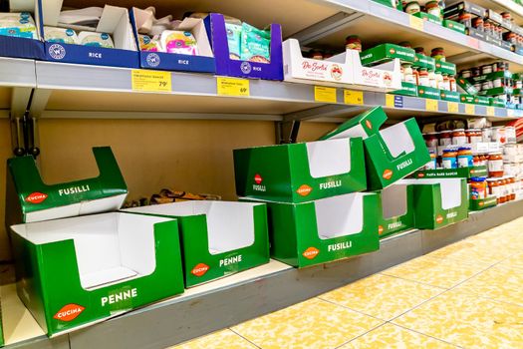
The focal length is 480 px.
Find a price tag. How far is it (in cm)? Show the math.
Position in the image: (150, 81)
Edges: (130, 78), (170, 83)
Apparent span = sqrt((170 - 130)**2 + (83 - 78)**2) = 40 px
Physical span ~ 7.3 cm
Depth = focal length * physical span / apparent span = 480 * 7.3 / 40 = 87.6 cm
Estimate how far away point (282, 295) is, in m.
0.97
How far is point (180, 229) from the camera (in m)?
0.87
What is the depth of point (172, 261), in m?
0.84
